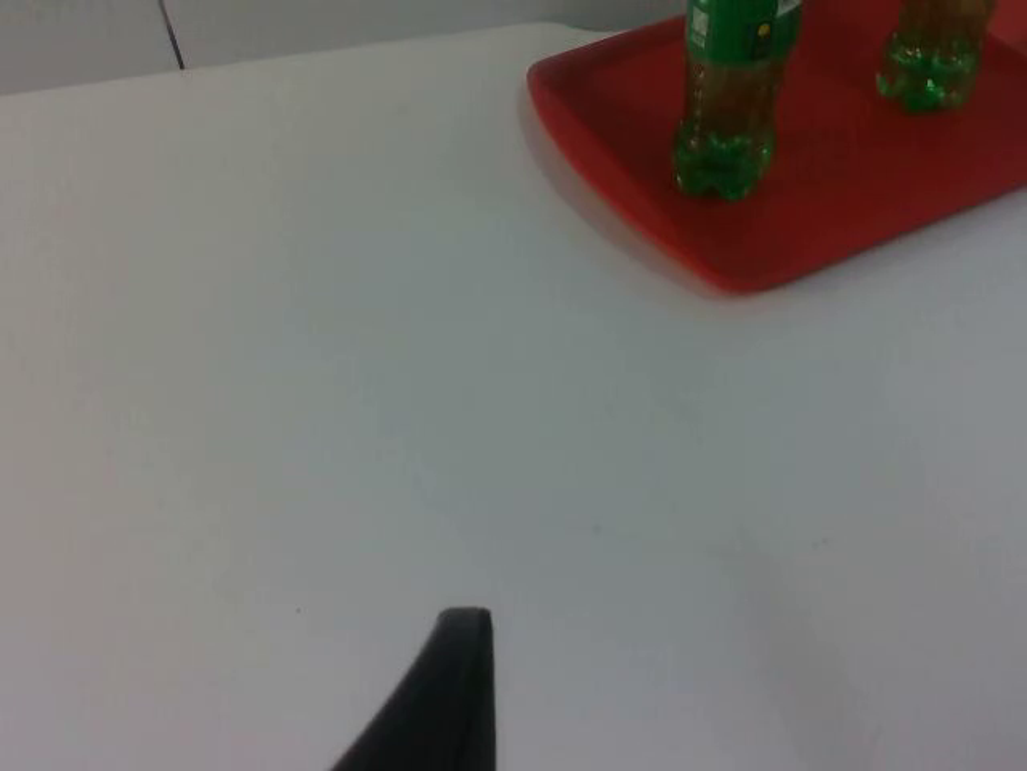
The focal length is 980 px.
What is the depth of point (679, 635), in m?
0.430
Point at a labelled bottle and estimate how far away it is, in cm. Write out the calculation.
Pixel: (730, 97)
Edges: (685, 92), (776, 101)
Size in the image = √((776 − 685)² + (101 − 92)²) = 91 px
Actual size ≈ 5.2 cm
Distance from the camera = focal length × actual size ÷ size in the image = 980 × 5.2 ÷ 91 = 56.0 cm
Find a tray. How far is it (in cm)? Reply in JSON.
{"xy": [803, 211], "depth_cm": 60.0}
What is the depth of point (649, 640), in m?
0.429
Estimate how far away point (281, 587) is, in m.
0.451
